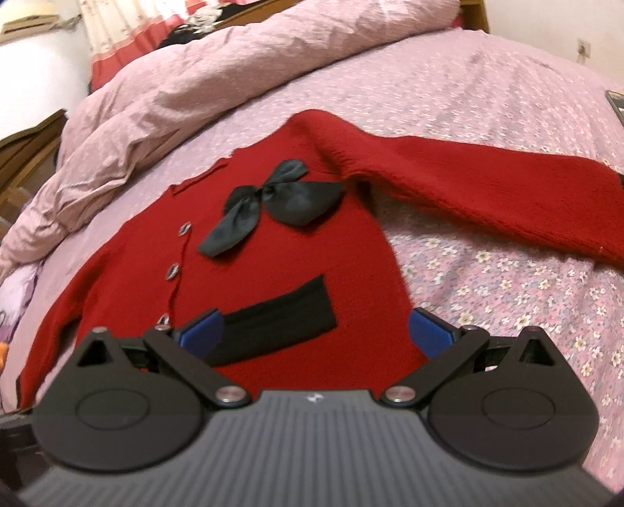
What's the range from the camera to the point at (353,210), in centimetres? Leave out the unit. 25.3
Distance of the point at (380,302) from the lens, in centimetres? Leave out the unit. 19.3
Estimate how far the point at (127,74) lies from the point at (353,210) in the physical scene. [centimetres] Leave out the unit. 121.3
